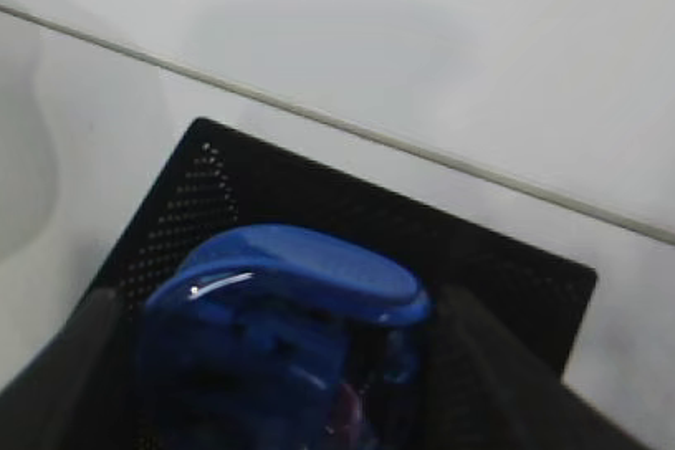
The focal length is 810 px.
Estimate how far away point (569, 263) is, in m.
0.124
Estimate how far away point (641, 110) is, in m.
0.254
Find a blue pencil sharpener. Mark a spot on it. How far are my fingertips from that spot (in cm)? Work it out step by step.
Where the fingertips would meet: at (273, 310), depth ~ 12.1 cm
Blue pencil sharpener: at (280, 353), depth ~ 10.9 cm
Ahead = object depth - fingertip depth = 10.9 - 12.1 = -1.2 cm
Right of the fingertips ~ 0.1 cm
Down from the fingertips ~ 0.3 cm
Straight-line distance = sqrt(ahead**2 + right**2 + down**2) = sqrt((-1.2)**2 + 0.1**2 + 0.3**2) = 1.2 cm
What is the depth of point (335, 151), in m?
0.260
